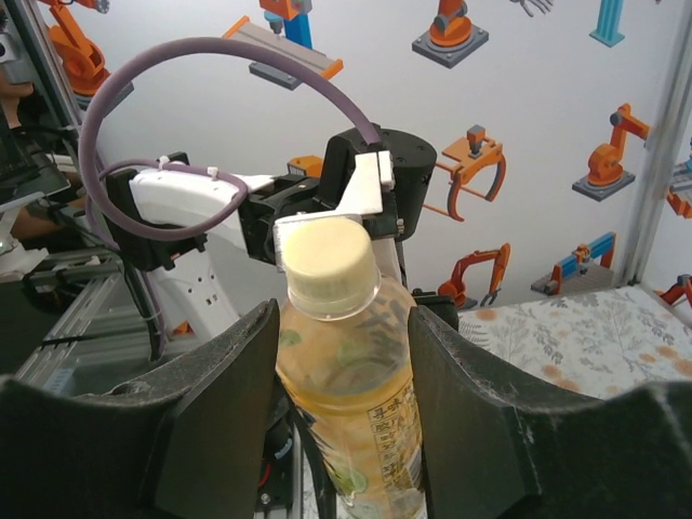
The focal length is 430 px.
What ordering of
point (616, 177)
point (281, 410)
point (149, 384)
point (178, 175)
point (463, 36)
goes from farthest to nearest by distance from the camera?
point (616, 177)
point (463, 36)
point (281, 410)
point (178, 175)
point (149, 384)

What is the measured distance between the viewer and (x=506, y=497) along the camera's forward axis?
6.4 centimetres

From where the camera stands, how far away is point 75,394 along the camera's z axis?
800mm

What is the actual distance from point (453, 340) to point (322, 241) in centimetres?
5.2

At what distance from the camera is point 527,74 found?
71.8 centimetres

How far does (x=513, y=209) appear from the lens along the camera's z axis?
846mm

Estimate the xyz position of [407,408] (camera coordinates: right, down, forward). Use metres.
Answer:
(0.023, 0.058, 0.165)

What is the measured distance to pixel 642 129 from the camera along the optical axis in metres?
0.78

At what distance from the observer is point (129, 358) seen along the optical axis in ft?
2.86

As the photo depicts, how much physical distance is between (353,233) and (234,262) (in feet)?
2.43

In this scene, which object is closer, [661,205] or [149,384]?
[149,384]

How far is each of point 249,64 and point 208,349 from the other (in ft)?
2.21

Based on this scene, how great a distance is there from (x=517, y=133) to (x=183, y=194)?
616 millimetres

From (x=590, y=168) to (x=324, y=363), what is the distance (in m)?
0.85

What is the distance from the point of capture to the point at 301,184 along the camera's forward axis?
13.42 inches

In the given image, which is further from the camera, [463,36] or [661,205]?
[661,205]

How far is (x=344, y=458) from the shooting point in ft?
0.60

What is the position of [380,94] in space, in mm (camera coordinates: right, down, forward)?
(54, -275, 715)

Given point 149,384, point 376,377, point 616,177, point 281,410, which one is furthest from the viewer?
point 616,177

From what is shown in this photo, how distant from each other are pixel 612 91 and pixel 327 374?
0.83 meters

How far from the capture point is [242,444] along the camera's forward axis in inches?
3.84

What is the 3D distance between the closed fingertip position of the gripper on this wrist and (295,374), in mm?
29

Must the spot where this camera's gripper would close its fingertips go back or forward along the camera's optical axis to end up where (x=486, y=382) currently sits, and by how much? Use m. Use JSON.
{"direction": "back", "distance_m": 0.069}

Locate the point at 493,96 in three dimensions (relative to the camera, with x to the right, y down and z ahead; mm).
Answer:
(252, -279, 732)

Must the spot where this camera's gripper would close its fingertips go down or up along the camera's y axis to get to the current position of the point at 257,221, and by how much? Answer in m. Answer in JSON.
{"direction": "up", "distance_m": 0.047}

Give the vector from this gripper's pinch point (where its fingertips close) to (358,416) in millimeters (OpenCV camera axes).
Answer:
(5, 39, 5)
